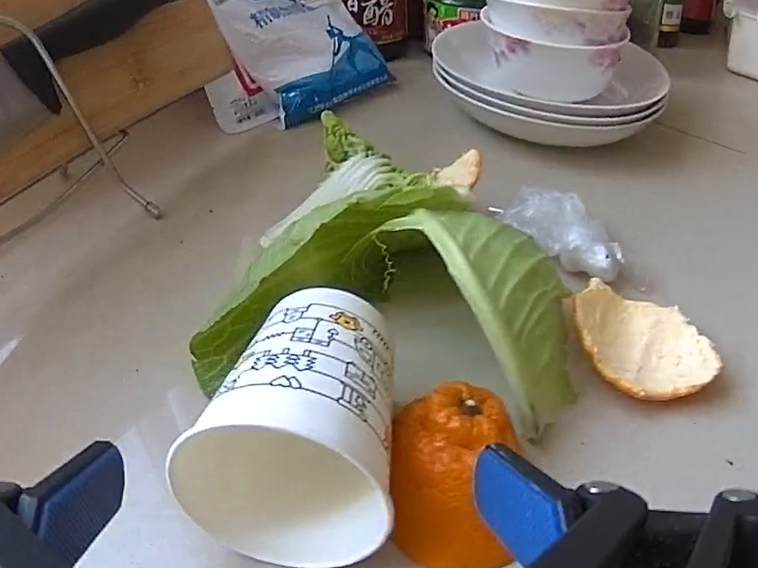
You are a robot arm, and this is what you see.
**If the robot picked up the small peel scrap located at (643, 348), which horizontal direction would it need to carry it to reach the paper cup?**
Left

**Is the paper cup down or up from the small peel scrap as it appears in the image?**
Down

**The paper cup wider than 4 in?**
No

